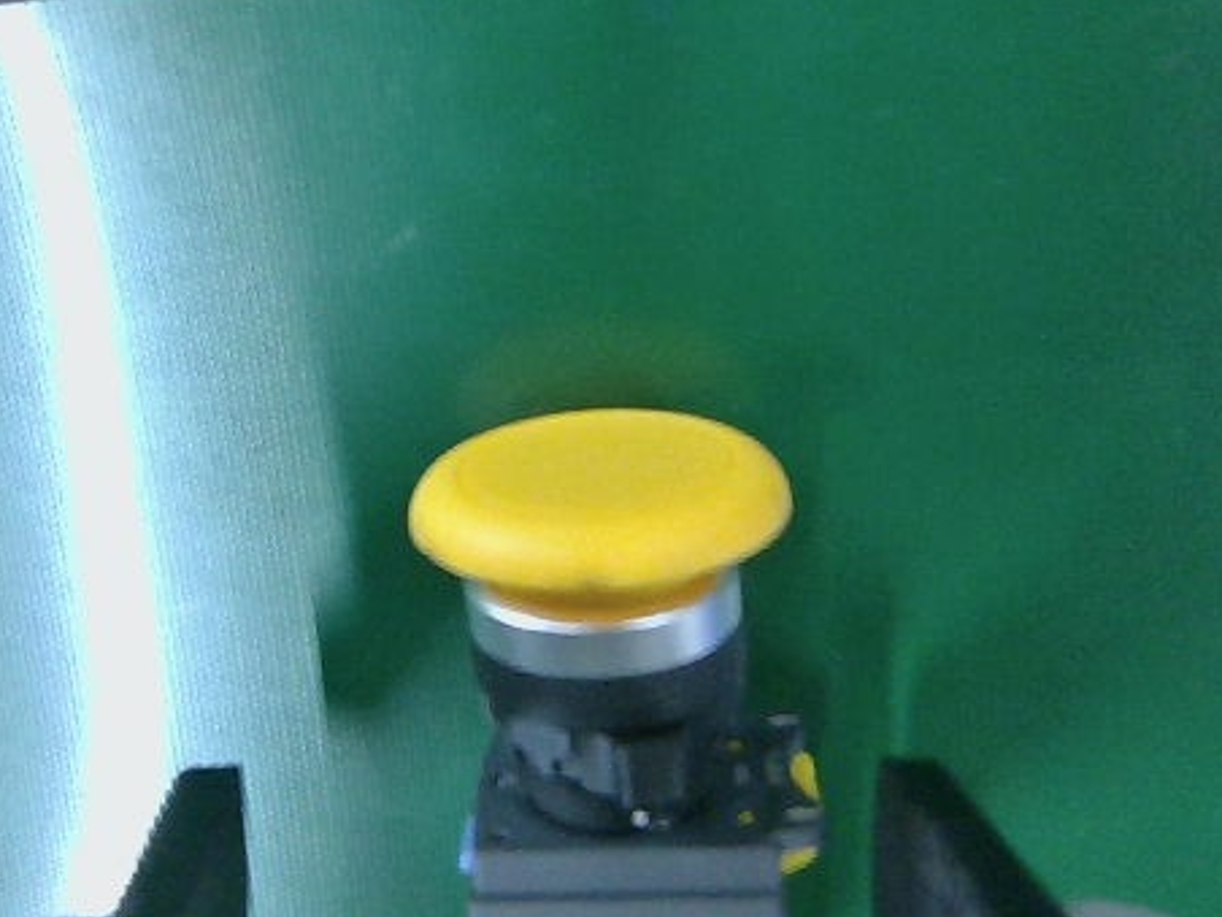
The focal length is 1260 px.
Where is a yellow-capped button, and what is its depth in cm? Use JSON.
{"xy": [593, 518], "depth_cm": 13.1}
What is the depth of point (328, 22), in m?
0.145
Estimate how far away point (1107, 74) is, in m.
0.136
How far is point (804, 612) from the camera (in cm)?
15.4
